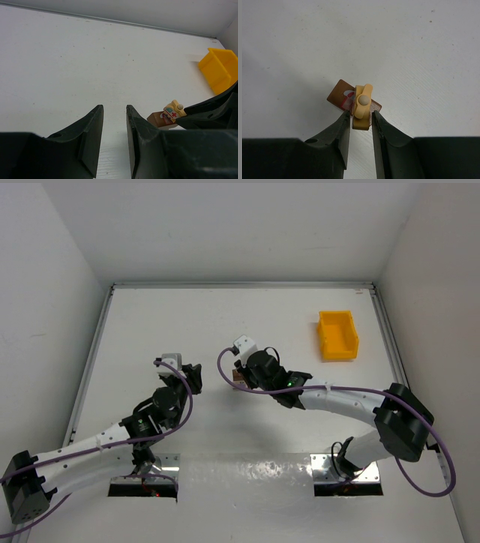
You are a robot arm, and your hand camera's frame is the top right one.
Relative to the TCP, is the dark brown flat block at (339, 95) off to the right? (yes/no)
No
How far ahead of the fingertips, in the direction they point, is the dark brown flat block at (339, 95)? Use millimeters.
~26 millimeters
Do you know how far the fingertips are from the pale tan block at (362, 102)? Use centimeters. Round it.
~2 centimeters
